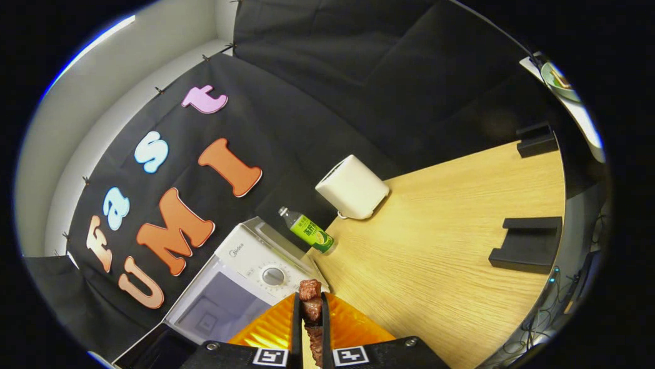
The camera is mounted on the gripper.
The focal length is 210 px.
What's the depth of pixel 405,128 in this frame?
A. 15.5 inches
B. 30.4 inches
B. 30.4 inches
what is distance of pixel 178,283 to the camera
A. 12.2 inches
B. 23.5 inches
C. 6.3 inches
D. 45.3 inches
B. 23.5 inches
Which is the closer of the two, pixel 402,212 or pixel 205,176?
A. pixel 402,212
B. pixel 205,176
A. pixel 402,212
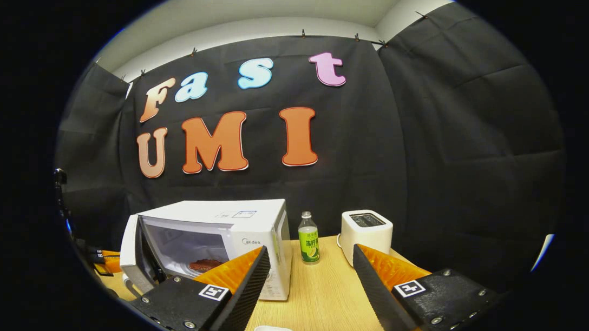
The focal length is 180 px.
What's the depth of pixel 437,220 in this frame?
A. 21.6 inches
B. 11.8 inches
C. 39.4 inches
A. 21.6 inches
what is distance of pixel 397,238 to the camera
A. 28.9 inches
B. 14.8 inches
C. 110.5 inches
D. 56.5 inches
A. 28.9 inches
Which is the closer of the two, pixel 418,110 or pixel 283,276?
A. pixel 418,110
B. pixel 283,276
B. pixel 283,276
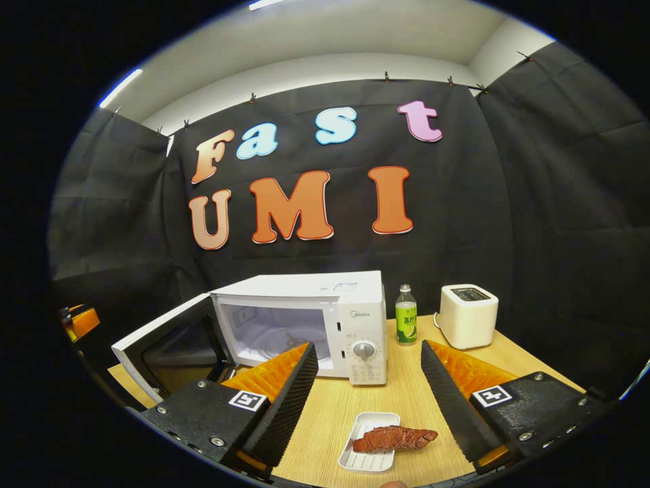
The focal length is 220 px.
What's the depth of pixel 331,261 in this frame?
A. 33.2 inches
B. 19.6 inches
A. 33.2 inches
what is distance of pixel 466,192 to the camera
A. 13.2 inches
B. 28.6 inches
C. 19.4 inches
B. 28.6 inches
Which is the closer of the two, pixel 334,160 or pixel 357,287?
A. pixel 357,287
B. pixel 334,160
A. pixel 357,287
